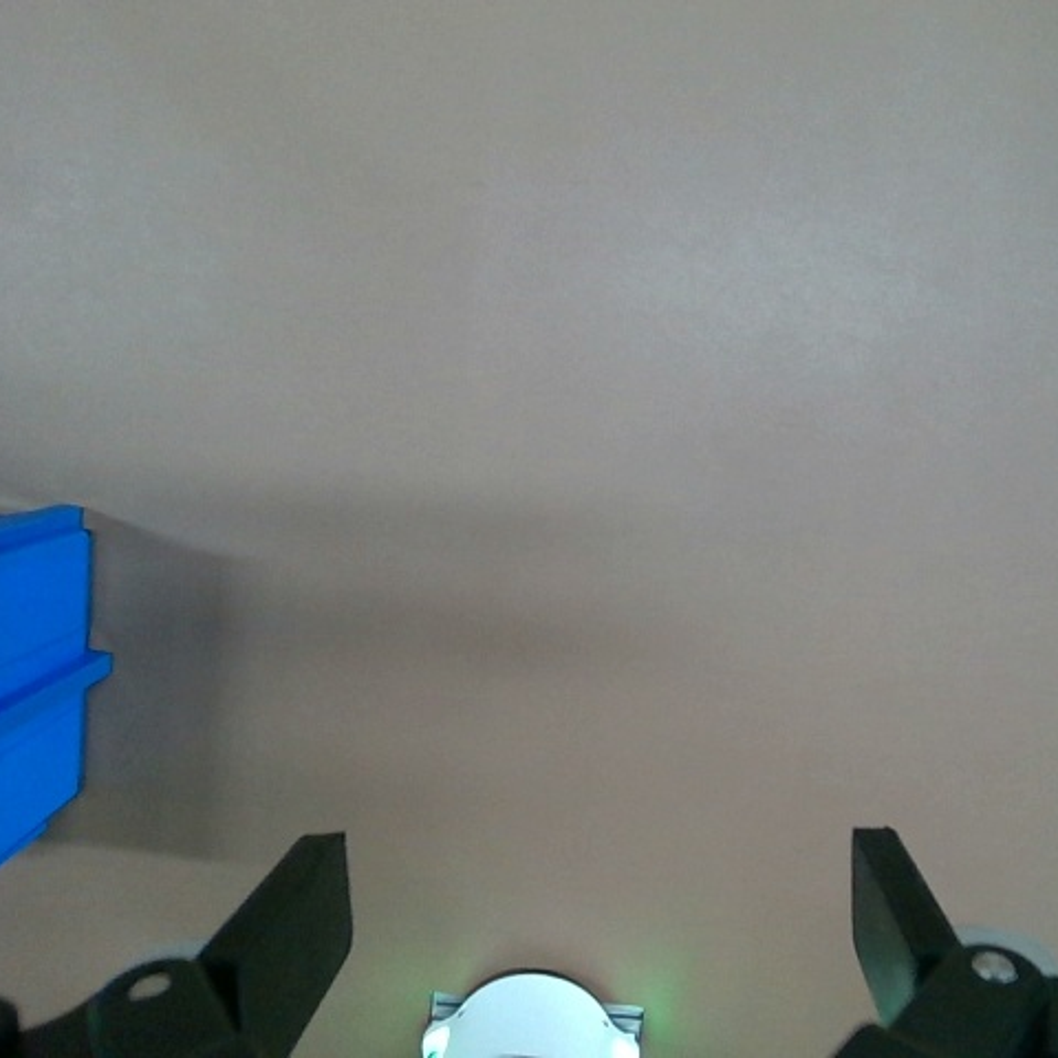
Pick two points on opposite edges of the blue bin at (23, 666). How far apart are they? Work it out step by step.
Real size ≈ 24.1 cm
Edges: (29, 514), (29, 840)
Size in pixels = 840 - 514 = 326 px
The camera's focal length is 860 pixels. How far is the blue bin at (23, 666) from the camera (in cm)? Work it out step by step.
Distance from the camera = focal length · real size / size in pixels = 860 · 24.1 / 326 = 63.6 cm
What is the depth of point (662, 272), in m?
0.631
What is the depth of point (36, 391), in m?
0.641
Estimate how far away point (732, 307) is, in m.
0.637
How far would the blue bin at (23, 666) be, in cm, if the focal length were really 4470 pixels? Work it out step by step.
Distance from the camera = focal length · real size / size in pixels = 4470 · 24.1 / 326 = 330.5 cm
